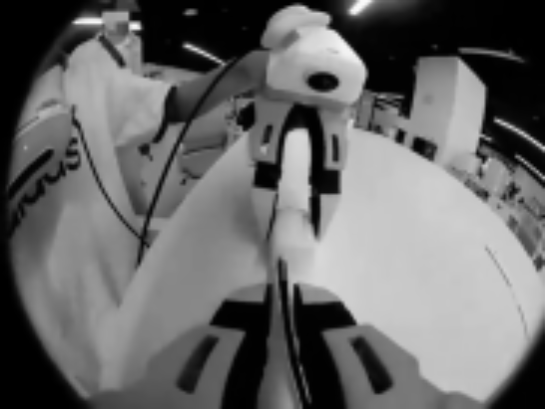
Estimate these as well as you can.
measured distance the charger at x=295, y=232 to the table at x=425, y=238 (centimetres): 21.7
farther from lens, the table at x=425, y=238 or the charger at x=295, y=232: table
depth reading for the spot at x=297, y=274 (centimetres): 14.7
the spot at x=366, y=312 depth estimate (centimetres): 11.6
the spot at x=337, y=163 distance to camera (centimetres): 15.4
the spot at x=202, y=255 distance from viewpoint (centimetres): 15.0
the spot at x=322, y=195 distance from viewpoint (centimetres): 15.4
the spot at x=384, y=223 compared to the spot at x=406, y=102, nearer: spot at x=384, y=223
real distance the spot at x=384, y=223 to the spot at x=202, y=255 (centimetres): 23.6
